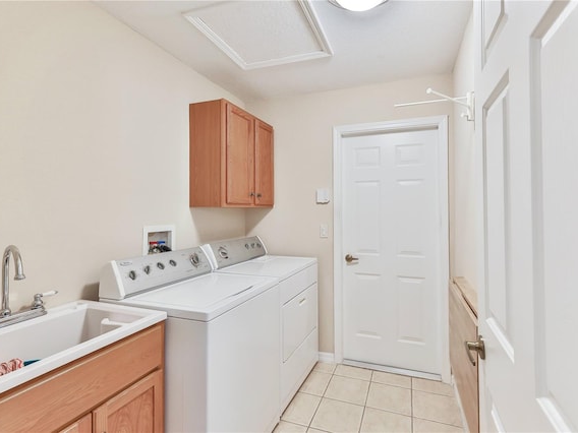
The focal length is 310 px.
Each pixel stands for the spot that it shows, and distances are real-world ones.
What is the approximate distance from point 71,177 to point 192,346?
103cm

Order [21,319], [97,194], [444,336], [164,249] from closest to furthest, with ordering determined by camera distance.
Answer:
[21,319]
[97,194]
[164,249]
[444,336]

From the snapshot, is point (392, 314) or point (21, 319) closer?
point (21, 319)

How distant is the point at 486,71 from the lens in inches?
33.0

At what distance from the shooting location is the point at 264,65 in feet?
7.56

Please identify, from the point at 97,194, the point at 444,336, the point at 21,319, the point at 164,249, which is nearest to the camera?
the point at 21,319

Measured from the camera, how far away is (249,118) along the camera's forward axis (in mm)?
2582

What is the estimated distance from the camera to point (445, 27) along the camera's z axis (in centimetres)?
184

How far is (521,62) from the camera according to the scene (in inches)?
22.7

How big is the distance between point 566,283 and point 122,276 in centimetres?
170

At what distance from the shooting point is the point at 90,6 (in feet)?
5.30

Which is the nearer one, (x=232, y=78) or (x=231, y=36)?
(x=231, y=36)

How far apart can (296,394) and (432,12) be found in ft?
8.69

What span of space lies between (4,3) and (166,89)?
905mm

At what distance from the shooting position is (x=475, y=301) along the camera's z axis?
159 cm

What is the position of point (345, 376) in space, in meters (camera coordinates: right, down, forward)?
(0.47, 1.33, 2.54)

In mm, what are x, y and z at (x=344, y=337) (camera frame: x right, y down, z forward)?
(510, 1111, 2785)

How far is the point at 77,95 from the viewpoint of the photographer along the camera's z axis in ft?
5.14

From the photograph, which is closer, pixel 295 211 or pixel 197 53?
pixel 197 53

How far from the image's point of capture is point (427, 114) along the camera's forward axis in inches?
97.9

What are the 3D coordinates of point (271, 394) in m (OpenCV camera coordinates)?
(-0.11, 1.09, 1.88)

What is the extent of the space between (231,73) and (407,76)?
1439 millimetres

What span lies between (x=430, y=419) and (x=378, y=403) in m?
0.35
